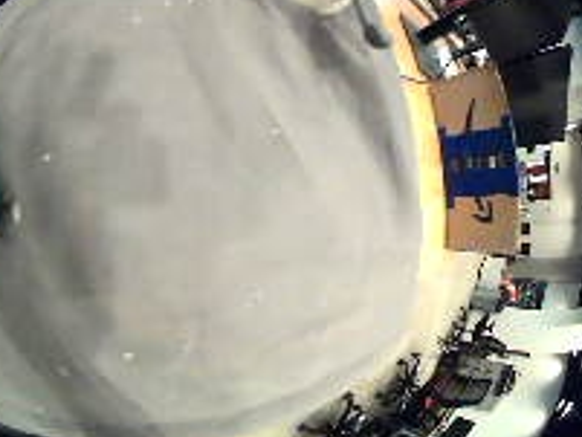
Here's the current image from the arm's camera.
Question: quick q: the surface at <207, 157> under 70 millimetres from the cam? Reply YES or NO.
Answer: NO

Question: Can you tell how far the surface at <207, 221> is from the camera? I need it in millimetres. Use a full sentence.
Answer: From the viewpoint of this photo, the surface at <207, 221> is 118 millimetres away.

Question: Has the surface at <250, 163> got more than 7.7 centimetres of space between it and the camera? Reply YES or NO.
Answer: YES

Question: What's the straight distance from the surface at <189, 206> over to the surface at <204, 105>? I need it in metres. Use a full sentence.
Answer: Measured in 3D, the distance from the surface at <189, 206> to the surface at <204, 105> is 0.060 metres.

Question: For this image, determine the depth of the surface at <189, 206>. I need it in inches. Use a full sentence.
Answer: The surface at <189, 206> has a depth from the camera of 4.4 inches.

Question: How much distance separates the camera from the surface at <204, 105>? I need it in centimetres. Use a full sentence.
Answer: The range from the camera to the surface at <204, 105> is 11.1 centimetres.

